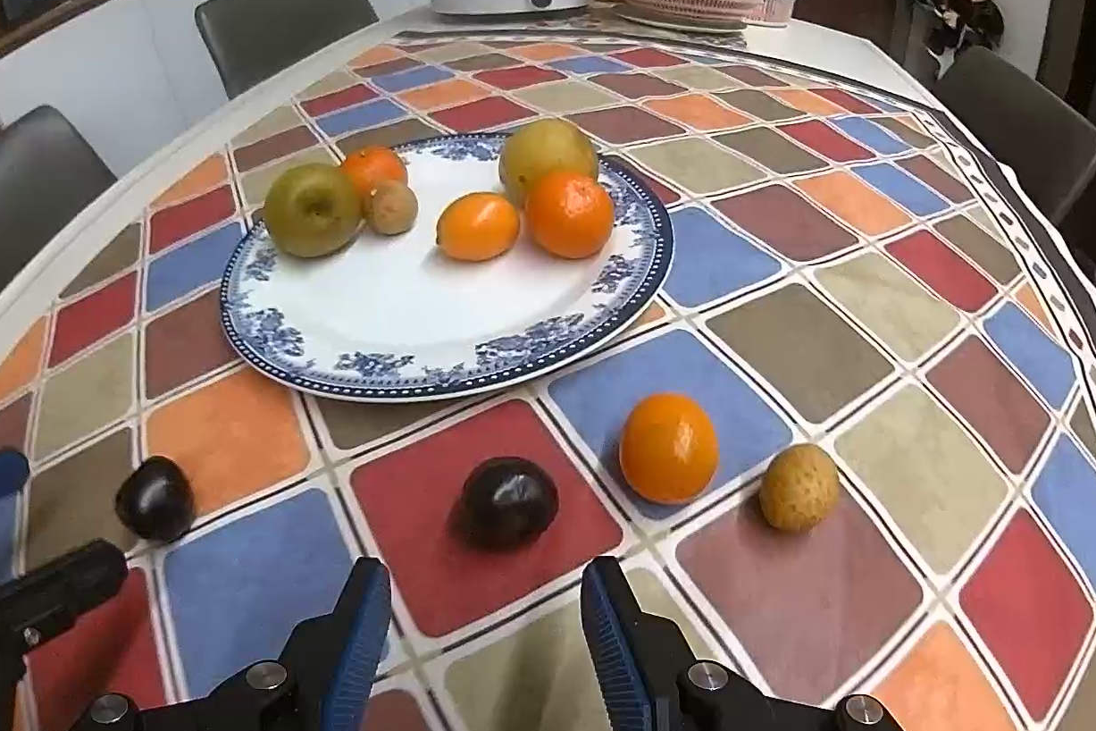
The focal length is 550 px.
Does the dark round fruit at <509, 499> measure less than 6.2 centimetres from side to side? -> Yes
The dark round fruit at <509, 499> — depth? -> About 14.7 centimetres
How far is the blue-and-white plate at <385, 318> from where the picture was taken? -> About 22.6 centimetres
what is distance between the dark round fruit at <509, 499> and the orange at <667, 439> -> About 4.8 centimetres
